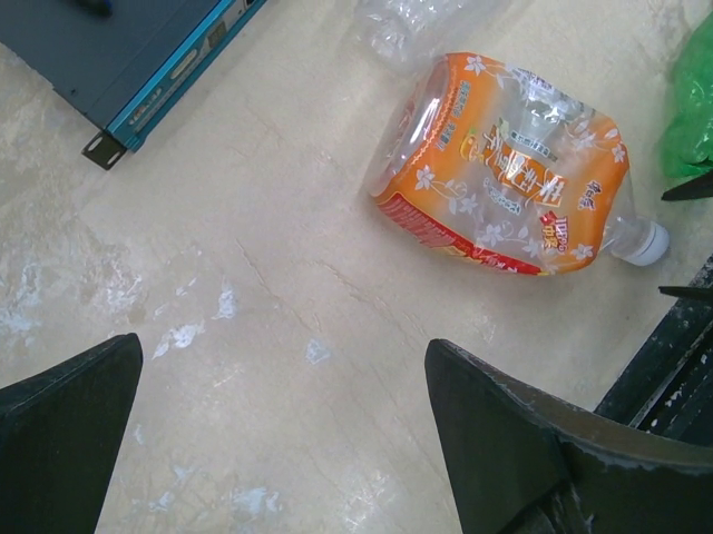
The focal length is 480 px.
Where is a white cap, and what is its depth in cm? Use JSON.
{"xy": [648, 253], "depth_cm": 31.2}
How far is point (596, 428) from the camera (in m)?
0.081
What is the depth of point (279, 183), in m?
0.336
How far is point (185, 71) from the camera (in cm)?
31.4
